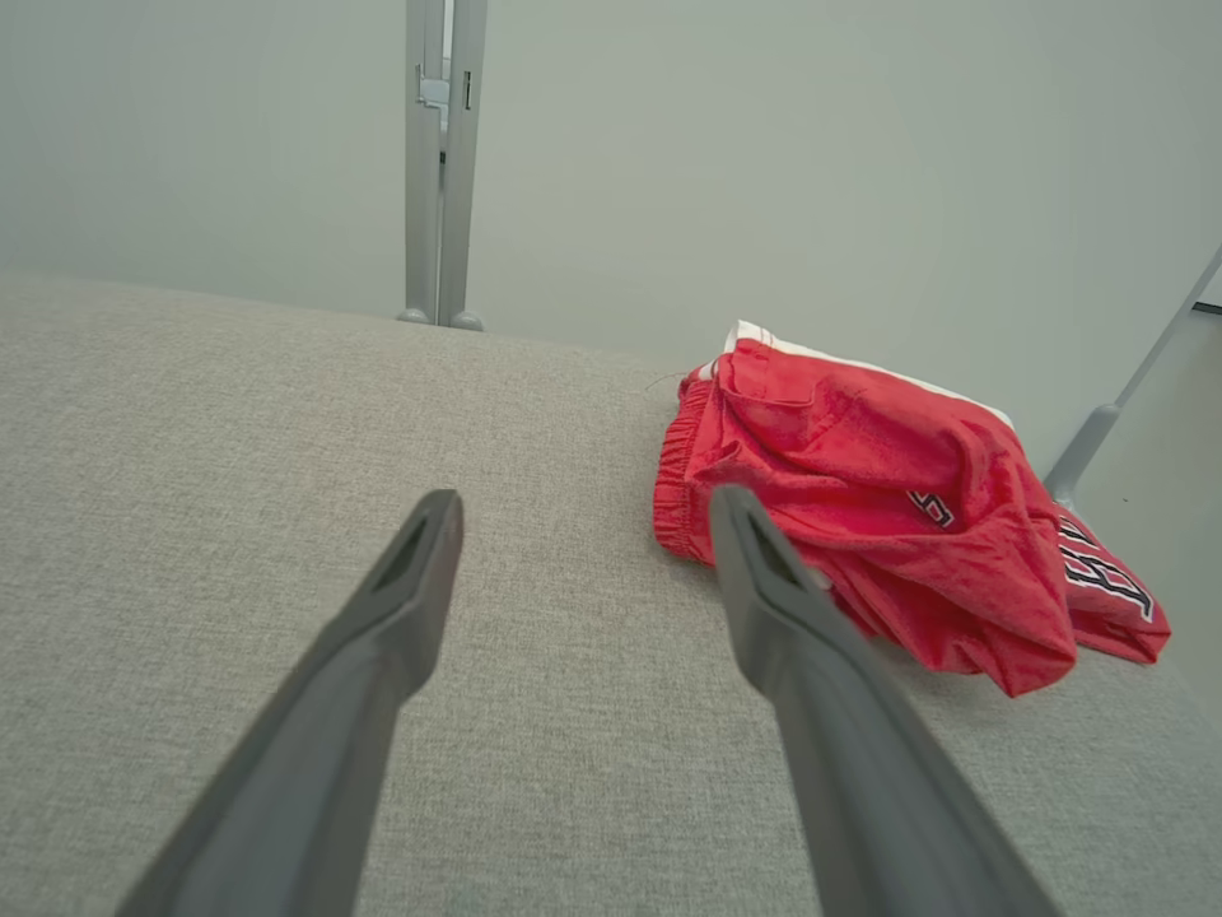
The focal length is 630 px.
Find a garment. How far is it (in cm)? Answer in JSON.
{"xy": [880, 510], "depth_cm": 22.9}
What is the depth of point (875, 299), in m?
0.779
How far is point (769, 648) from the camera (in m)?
0.084
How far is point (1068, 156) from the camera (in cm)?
69.6
